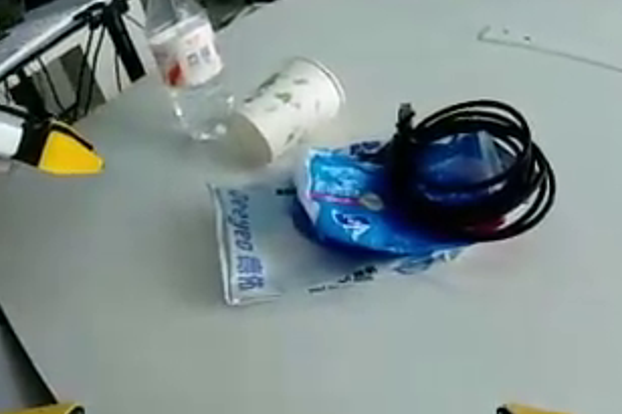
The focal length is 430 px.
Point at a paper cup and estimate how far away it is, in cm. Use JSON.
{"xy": [301, 97], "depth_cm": 32.8}
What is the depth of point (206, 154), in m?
0.391
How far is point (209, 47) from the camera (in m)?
0.357
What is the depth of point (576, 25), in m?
0.442
